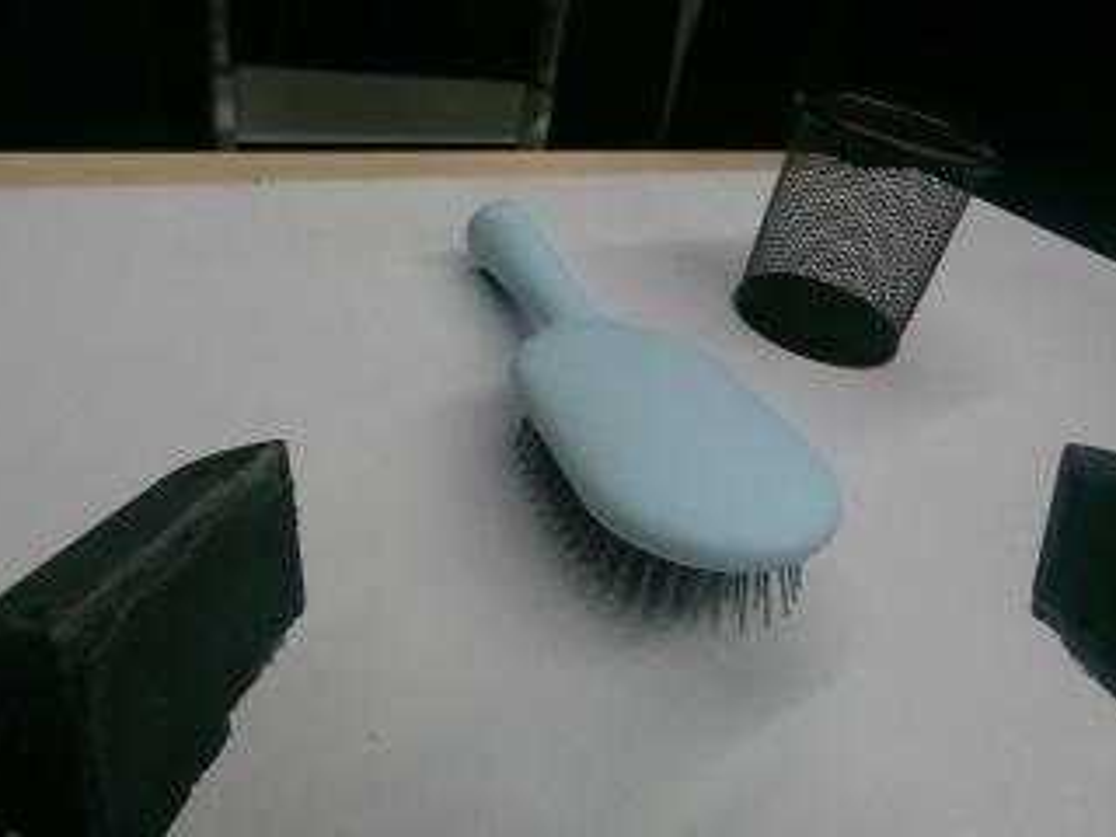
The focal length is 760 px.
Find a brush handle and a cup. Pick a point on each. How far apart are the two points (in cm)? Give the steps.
Brush handle: at (510, 249), depth ≈ 30.9 cm
Cup: at (884, 169), depth ≈ 29.5 cm
Difference in the image plane ≈ 15.0 cm
Depth difference = 30.9 - 29.5 = 1.4 cm
Total distance = sqrt(difference in the image plane^2 + depth difference^2) = sqrt(15.0^2 + 1.4^2) = 15.1 cm
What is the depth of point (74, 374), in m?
0.228
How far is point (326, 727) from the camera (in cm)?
15.9
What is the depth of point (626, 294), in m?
0.358
